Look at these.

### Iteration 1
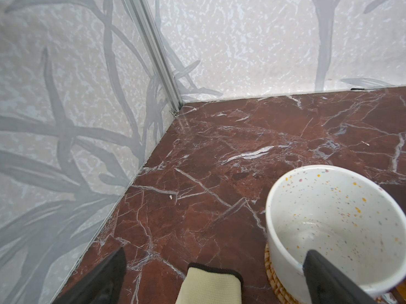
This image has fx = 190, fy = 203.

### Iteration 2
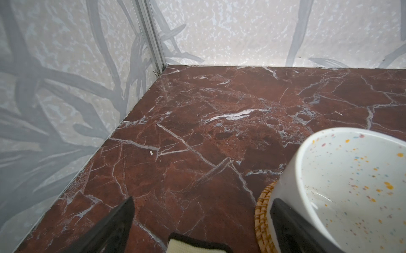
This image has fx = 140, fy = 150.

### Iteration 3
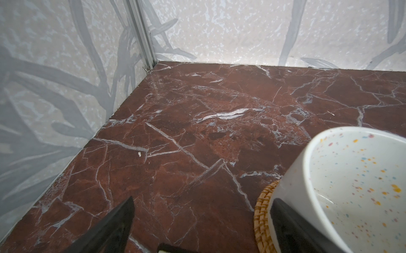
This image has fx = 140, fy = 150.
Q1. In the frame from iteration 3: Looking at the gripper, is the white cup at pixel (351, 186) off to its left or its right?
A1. Right

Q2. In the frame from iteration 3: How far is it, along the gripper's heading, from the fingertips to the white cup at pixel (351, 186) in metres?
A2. Roughly 0.019m

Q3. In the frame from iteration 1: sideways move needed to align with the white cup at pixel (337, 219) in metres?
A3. Right: 0.129m

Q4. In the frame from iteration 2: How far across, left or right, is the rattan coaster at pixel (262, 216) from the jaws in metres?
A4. Right: 0.062m

